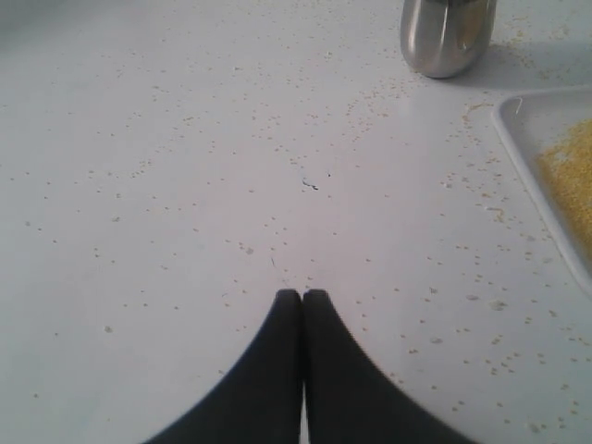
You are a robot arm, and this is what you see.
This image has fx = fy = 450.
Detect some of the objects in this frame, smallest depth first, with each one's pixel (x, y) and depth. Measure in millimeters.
yellow grain: [566, 166], 309 mm
white plastic tray: [527, 124], 343 mm
metal cup: [441, 39], 370 mm

